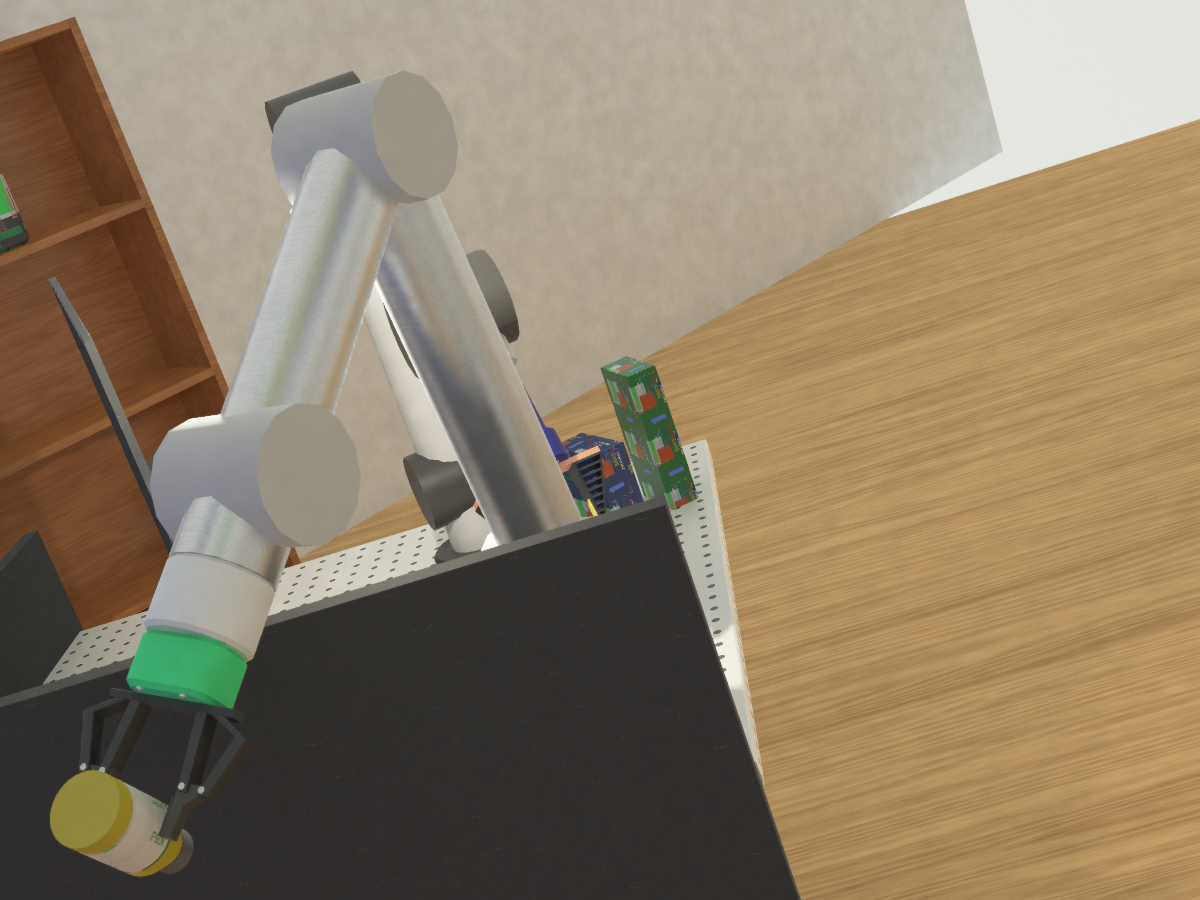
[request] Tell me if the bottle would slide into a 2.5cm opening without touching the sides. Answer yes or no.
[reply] No.
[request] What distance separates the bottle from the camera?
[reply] 103cm.
